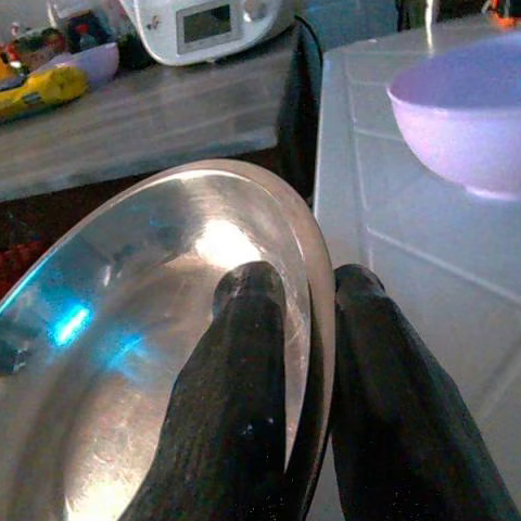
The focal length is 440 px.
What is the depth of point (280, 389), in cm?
6.5
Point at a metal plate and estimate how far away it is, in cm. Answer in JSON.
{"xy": [40, 426], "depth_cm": 16.6}
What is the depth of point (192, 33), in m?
0.754
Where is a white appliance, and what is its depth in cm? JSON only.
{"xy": [182, 32], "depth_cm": 75.9}
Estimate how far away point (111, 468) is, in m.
0.146
